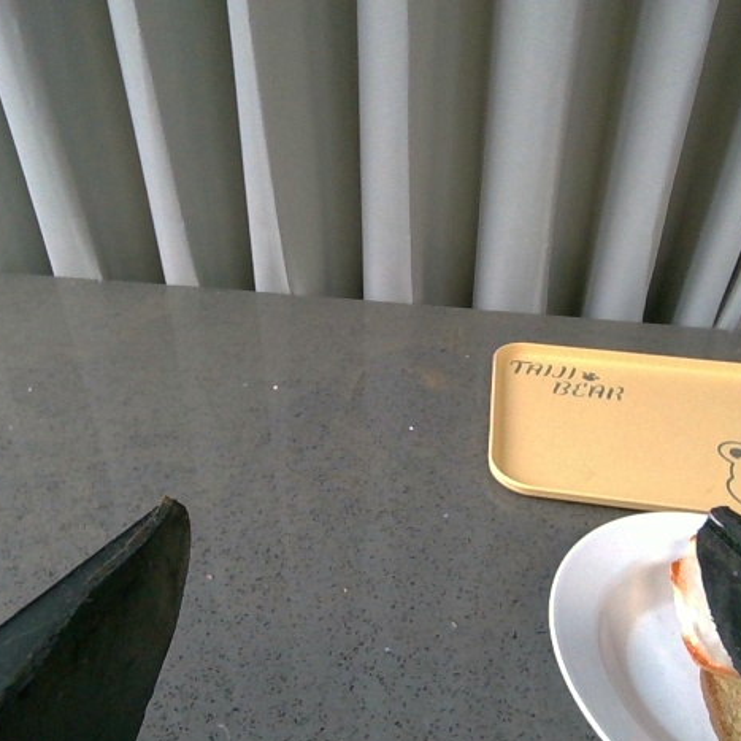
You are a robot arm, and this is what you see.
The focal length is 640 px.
Operator: I need to know whether the plate @ 630,673 is less than 50 cm from the hand's fingertips.
Robot: yep
